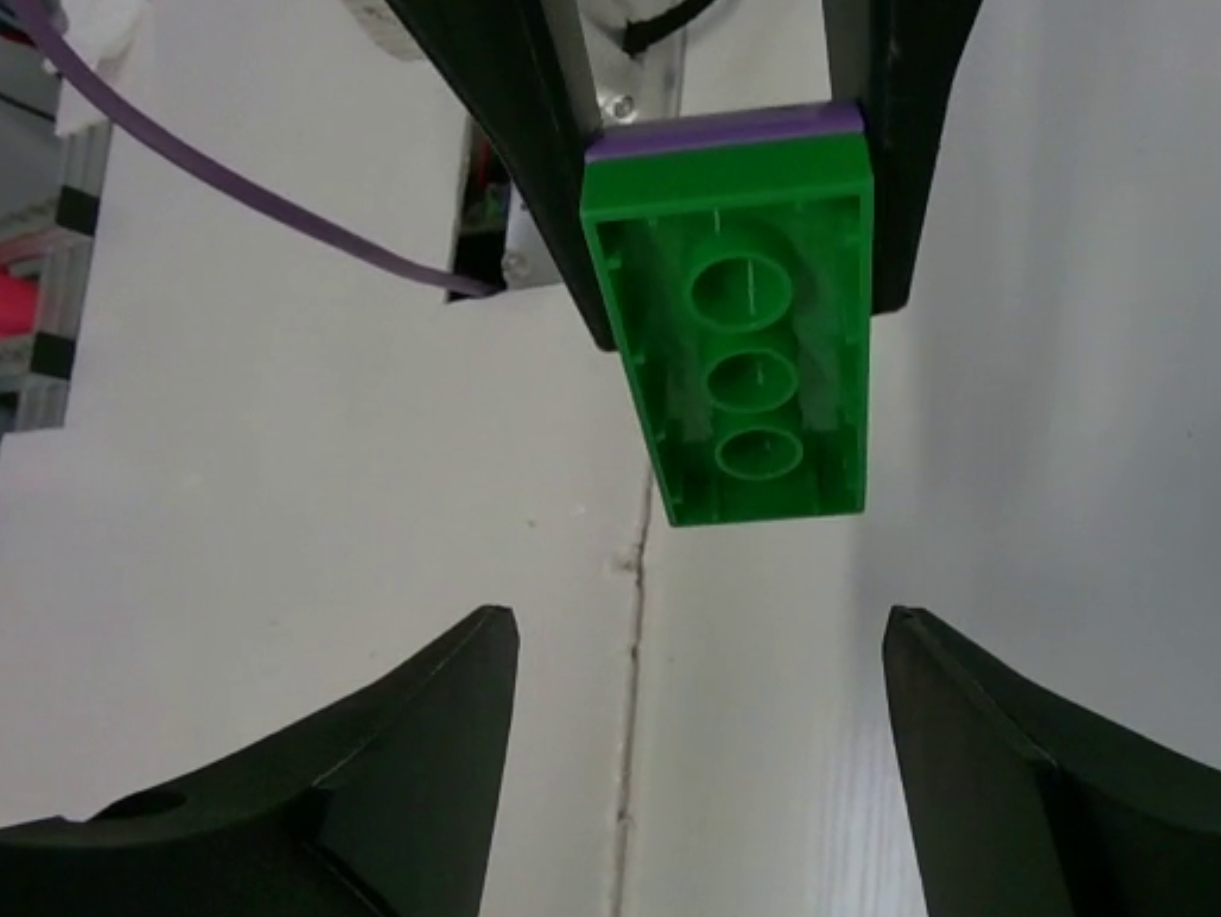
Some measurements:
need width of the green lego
1.2 inches
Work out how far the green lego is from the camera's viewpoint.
4.2 inches
